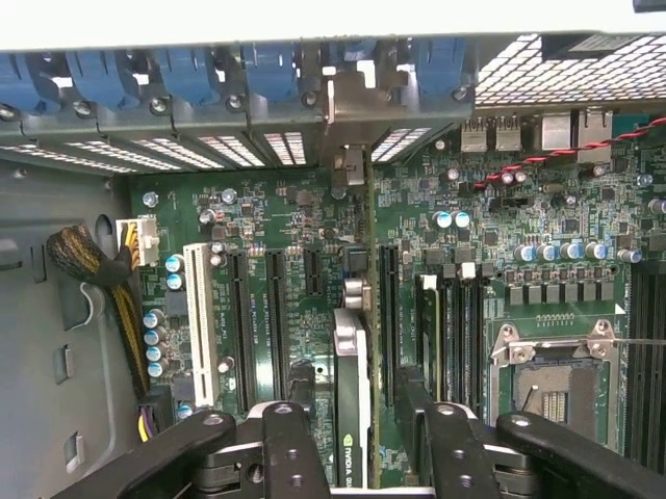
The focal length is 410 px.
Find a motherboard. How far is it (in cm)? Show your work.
Position in the image: (484, 278)
Edges: (146, 340), (632, 293)
Span in pixels = √((632 - 146)² + (340 - 293)²) = 488 px
Actual span ≈ 27.2 cm
Distance from the camera = focal length × actual span / span in pixels = 410 × 27.2 / 488 = 22.9 cm
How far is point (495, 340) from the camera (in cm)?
23.1
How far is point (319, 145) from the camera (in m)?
0.15
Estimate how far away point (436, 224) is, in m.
0.22
